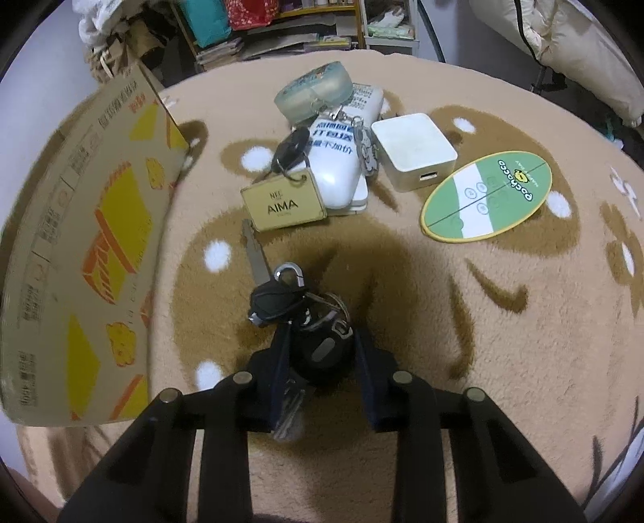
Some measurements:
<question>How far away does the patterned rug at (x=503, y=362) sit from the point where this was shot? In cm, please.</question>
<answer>10.0 centimeters</answer>
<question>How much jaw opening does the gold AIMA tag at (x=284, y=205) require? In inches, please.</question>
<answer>1.2 inches</answer>
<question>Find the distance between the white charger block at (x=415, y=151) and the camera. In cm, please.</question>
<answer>13.4 centimeters</answer>
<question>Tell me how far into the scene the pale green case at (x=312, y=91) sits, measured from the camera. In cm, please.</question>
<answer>13.5 centimeters</answer>
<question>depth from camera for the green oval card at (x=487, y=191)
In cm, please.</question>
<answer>13.2 centimeters</answer>
